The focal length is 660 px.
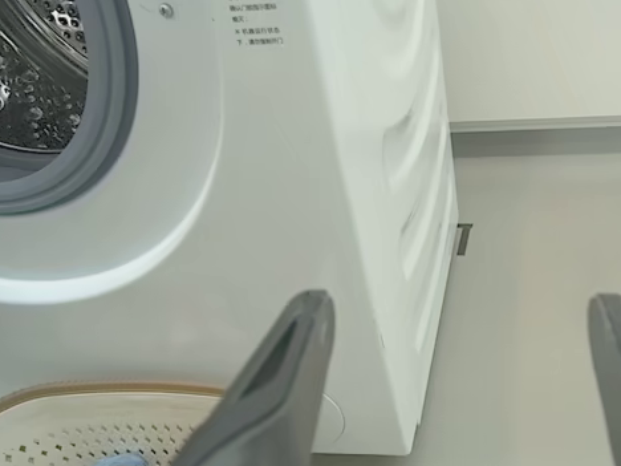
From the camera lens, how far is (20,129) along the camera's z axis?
2.393 feet

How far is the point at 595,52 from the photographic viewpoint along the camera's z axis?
3.097 ft

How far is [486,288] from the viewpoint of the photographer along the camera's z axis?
2.683ft

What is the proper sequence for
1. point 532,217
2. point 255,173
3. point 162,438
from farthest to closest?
point 532,217 > point 162,438 > point 255,173

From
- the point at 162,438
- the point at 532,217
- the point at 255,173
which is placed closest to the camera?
the point at 255,173

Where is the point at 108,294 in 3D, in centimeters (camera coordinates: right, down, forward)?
(-15.8, 4.9, 55.3)

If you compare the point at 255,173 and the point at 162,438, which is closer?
the point at 255,173

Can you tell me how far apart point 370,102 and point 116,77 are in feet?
0.57

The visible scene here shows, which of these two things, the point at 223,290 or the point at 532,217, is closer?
the point at 223,290

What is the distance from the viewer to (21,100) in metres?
0.75

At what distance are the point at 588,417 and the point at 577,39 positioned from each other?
596mm

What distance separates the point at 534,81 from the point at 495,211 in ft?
0.73

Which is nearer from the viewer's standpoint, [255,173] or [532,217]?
[255,173]

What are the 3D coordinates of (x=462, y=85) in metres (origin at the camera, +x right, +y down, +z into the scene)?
(0.243, -0.239, 1.033)

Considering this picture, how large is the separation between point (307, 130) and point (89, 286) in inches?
9.71

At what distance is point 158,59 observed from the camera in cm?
44.4

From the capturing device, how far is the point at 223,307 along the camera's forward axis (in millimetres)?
530

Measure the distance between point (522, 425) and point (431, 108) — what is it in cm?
36.5

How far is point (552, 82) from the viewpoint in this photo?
99.0 centimetres

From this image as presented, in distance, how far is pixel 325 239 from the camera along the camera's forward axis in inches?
18.53

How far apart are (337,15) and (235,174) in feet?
0.41

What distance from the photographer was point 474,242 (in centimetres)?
91.1

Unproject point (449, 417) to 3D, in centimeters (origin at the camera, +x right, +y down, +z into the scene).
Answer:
(14.2, 19.1, 65.9)
